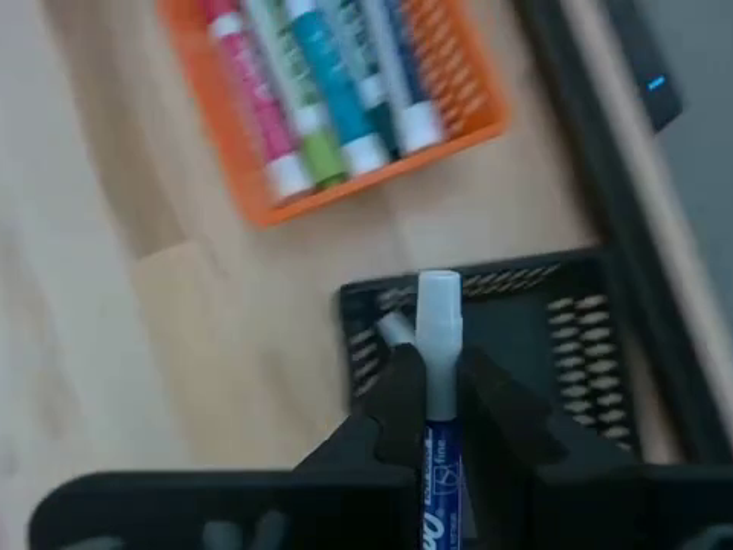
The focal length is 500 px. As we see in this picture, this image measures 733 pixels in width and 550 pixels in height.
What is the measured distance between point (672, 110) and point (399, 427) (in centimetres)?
71.4

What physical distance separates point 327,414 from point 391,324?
6.1cm

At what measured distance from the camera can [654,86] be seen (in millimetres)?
618

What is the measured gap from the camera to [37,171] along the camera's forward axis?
0.818 feet

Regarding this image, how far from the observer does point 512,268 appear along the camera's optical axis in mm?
194

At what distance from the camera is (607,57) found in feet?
0.796

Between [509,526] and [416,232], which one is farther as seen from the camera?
[416,232]

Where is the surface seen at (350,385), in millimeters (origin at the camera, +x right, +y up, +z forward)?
(-6, -43, 192)

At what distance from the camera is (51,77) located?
25.2 centimetres

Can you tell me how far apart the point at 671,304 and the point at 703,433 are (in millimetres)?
63

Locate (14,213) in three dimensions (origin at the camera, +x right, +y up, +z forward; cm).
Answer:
(-17.1, 3.0, 24.8)

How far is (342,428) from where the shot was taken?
69 mm

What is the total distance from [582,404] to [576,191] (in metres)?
0.105

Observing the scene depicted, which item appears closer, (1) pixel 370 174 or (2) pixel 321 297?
(1) pixel 370 174

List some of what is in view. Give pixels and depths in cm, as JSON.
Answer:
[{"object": "blue marker", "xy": [434, 344], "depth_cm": 9.9}, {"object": "black basket", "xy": [571, 359], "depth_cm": 22.7}]

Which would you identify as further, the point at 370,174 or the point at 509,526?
the point at 370,174

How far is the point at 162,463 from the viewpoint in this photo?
0.240m

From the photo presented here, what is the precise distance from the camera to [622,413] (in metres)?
0.198
